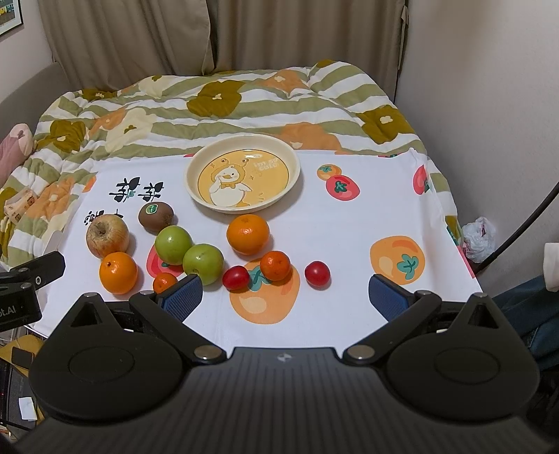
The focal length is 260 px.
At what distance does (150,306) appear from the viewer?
7.8cm

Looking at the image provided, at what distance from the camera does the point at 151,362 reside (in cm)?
4.8

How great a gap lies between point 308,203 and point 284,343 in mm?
229

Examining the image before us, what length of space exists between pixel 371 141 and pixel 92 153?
110.8cm

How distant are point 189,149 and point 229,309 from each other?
2.267 feet

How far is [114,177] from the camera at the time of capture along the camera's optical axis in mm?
485

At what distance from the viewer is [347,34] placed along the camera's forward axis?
3.764 ft

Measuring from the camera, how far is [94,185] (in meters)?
0.473

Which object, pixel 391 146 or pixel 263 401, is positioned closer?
pixel 263 401

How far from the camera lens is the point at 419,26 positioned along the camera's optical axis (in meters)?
0.905

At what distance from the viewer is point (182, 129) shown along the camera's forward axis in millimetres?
912

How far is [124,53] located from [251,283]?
160.7 cm

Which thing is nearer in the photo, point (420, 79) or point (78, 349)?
point (78, 349)

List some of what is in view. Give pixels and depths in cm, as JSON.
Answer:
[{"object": "white cloth", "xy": [349, 227], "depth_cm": 39.7}, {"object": "empty duck plate", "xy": [196, 189], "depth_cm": 43.6}]

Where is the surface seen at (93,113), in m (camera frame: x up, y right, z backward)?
(0.542, -1.000, -1.029)

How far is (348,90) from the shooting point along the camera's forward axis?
102.9 centimetres

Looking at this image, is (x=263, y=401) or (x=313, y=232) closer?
(x=263, y=401)

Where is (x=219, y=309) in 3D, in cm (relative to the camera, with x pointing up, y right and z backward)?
(-12.2, -8.2, -31.5)
